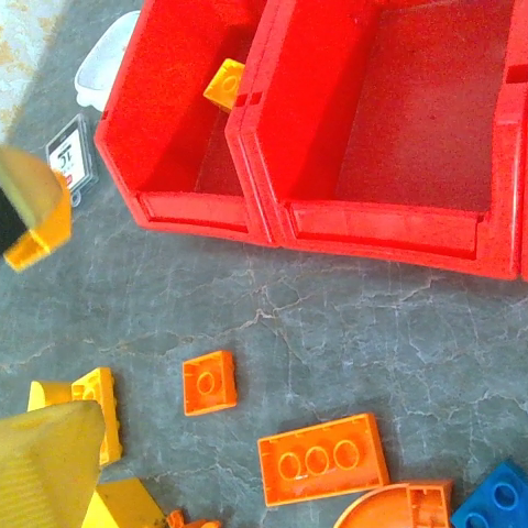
Question: If a rail moved the gripper sideways until it reached the blue lego at (507, 501), would it carry the gripper right or left in the camera image?
A) left
B) right
Answer: B) right

Question: Tap the blue lego at (507, 501) on its side nearest the orange lego at (331, 459). Does it scoot left or right as the camera sees it?
A) right
B) left
Answer: A) right

